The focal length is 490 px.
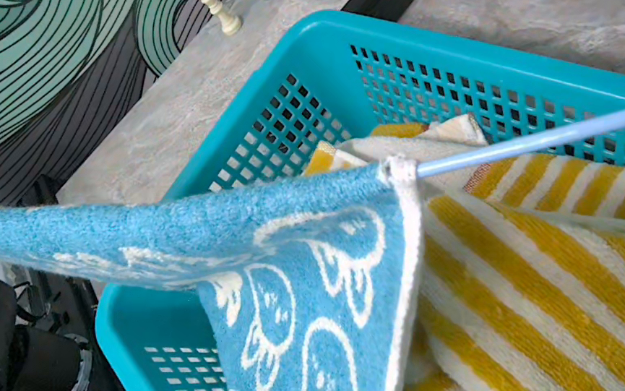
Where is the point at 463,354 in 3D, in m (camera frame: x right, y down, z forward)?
(0.056, 0.054, 0.180)

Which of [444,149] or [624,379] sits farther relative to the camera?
[444,149]

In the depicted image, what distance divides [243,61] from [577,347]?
478mm

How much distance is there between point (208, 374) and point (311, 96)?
0.659ft

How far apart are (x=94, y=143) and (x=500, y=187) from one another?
0.597 metres

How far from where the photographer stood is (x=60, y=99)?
64.6cm

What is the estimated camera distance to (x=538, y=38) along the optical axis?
37.5 centimetres

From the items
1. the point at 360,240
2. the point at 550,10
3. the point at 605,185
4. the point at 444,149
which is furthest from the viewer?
the point at 550,10

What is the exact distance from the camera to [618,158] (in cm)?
24.2

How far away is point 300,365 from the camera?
7.82 inches

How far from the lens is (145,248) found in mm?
180

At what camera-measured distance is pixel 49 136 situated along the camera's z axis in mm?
661

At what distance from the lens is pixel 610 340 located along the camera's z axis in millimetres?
170

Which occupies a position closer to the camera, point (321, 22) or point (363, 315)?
point (363, 315)

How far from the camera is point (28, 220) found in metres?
0.198

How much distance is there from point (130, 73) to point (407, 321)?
0.634 m

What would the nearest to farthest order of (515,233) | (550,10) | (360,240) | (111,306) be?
(360,240), (515,233), (111,306), (550,10)

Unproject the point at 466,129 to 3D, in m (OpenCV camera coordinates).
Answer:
(0.100, -0.040, 0.304)

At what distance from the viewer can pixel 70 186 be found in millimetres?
633

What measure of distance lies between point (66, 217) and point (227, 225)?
0.213 ft

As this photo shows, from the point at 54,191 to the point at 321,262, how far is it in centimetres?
59.6

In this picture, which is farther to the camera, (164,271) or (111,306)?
(111,306)

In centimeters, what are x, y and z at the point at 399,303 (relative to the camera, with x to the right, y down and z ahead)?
(2.7, 3.0, 14.7)
